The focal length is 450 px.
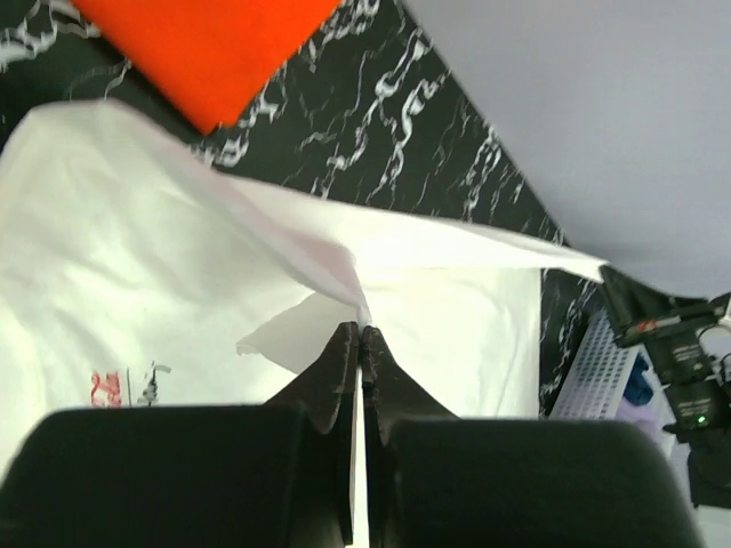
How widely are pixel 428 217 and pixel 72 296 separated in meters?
0.344

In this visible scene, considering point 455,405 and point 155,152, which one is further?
point 455,405

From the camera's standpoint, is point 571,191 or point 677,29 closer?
point 677,29

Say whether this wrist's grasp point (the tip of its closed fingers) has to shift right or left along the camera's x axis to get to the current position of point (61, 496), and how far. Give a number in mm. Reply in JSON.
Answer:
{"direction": "left", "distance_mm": 19}

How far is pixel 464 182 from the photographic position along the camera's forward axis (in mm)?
544

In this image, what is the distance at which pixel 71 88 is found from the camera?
0.925 ft

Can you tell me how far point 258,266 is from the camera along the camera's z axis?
1.143ft

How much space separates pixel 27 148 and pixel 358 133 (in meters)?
0.267

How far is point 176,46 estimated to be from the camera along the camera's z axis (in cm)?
30.1

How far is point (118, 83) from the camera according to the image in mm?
299

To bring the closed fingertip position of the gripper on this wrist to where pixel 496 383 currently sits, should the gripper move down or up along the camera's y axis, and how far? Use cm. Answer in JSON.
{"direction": "down", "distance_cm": 12.1}

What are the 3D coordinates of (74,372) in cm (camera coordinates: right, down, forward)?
(-18.7, 6.1, 28.2)

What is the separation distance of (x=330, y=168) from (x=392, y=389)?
0.350 m

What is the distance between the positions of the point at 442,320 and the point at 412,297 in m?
0.060

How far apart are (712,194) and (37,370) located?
0.671 meters

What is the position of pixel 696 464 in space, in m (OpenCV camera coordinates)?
(0.343, 0.194, 0.459)

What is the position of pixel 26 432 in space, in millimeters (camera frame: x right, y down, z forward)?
(-210, 95, 271)

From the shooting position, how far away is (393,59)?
46.2 centimetres

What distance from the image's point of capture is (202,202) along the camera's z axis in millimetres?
311

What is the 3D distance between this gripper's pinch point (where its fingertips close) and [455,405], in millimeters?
428

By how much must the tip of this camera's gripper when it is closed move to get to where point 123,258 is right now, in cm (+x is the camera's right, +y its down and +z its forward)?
(-16.2, -3.2, 14.8)

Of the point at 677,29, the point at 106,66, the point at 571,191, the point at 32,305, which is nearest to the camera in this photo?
the point at 32,305

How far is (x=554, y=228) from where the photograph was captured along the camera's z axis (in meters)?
0.690

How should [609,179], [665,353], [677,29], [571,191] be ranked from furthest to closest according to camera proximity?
[571,191] > [609,179] > [665,353] > [677,29]

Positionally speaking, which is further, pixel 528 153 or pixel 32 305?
pixel 528 153

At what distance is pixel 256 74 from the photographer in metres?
0.344

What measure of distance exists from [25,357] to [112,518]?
1.010ft
